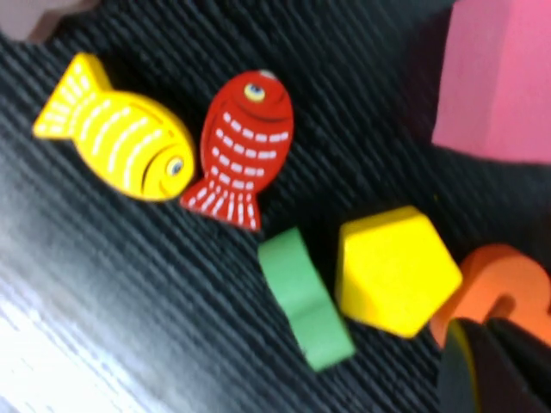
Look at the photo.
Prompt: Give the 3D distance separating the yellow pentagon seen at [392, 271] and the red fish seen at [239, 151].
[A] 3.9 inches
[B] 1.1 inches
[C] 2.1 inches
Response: [C] 2.1 inches

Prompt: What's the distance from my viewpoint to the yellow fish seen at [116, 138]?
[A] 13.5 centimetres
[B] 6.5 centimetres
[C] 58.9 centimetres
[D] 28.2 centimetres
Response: [A] 13.5 centimetres

